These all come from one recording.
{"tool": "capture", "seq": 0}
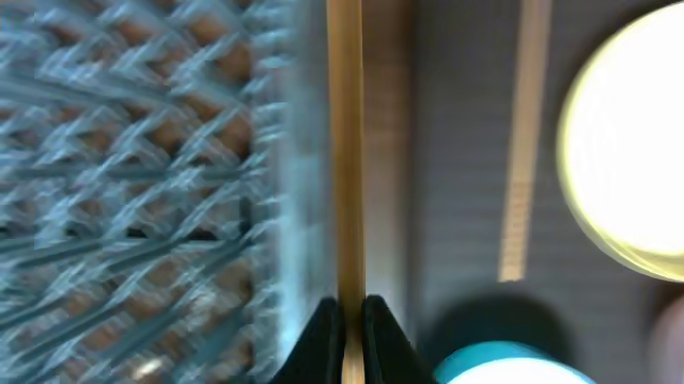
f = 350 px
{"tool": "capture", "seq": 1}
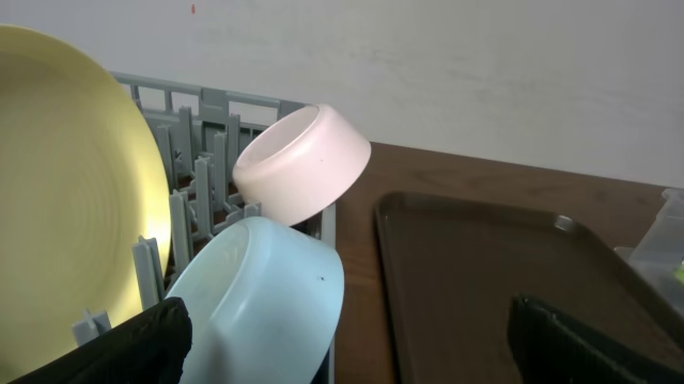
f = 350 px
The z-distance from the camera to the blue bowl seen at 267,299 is fifteen centimetres.
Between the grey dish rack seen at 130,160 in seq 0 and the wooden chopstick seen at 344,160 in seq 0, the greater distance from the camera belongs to the grey dish rack.
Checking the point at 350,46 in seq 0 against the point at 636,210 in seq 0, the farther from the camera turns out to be the point at 636,210 in seq 0.
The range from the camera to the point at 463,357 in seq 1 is twenty-eight centimetres.
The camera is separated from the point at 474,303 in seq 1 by thirty-three centimetres.
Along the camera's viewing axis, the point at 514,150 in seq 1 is sixty-four centimetres out.
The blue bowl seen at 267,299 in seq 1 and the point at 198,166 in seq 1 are eighteen centimetres apart.
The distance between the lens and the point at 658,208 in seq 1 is fifty-eight centimetres.
